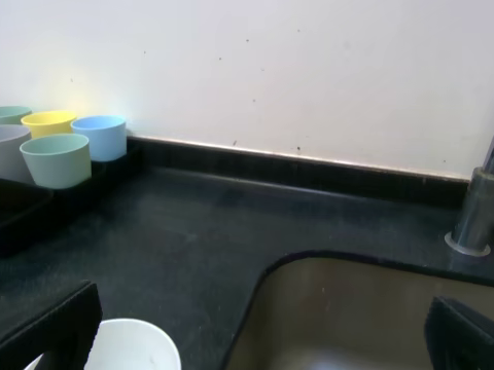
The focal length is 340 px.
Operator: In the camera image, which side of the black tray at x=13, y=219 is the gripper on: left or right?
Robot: right
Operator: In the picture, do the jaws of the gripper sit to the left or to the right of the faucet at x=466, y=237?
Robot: left
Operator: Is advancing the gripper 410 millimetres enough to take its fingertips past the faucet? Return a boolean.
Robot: true
